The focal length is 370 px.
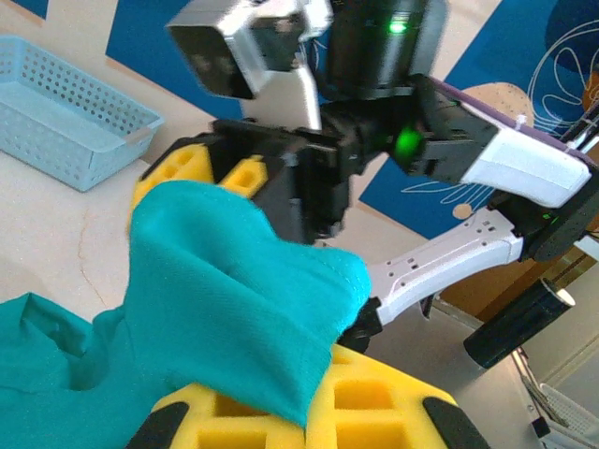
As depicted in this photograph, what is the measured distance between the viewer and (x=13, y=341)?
32.3 cm

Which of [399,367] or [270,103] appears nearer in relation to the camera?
[270,103]

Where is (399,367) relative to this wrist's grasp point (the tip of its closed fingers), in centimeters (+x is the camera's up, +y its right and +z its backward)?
(-20.3, 16.3, -51.5)

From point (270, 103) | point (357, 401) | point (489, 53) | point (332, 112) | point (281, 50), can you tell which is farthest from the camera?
point (489, 53)

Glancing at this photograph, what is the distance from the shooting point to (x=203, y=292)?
73mm

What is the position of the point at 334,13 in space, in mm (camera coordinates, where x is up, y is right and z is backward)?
(124, 20, -215)

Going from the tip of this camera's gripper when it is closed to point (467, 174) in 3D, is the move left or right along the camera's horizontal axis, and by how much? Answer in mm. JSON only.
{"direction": "right", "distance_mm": 138}

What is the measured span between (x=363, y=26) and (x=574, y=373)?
1.961 metres

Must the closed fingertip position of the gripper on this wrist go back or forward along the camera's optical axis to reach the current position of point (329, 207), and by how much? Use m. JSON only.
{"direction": "forward", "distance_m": 0.103}

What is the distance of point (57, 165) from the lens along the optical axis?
1.719ft

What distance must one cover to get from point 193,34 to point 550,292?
71.1 centimetres

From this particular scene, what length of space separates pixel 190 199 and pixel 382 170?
650mm

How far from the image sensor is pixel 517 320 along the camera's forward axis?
676mm

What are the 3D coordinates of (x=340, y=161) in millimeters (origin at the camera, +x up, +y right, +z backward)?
(32, 20, -186)

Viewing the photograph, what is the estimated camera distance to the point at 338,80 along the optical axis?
0.232m

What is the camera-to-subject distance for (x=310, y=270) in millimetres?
77

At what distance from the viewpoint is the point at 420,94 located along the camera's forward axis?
0.248 m

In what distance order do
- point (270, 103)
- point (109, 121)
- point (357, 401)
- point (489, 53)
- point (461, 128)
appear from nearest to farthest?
point (357, 401) → point (270, 103) → point (461, 128) → point (489, 53) → point (109, 121)

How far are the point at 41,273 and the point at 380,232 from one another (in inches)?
22.84

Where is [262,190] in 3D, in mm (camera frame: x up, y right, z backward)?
(14, -16, -159)

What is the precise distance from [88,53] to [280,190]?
0.687 meters

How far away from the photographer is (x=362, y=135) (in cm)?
24.4

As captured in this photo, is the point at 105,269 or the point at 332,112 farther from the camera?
the point at 105,269

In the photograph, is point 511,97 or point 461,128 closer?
point 461,128

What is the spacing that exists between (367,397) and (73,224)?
0.534m

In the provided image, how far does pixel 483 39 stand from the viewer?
1.894 feet

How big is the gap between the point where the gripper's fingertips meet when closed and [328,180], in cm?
11.7
